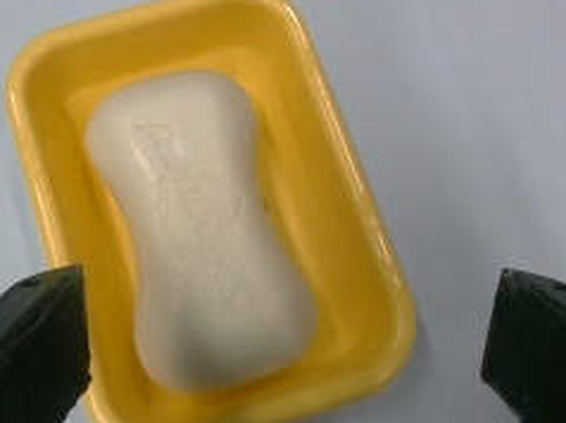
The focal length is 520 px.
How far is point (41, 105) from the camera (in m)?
0.157
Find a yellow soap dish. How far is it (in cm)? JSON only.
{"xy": [227, 29], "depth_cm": 16.5}
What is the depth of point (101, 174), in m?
0.151
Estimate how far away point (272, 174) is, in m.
0.176
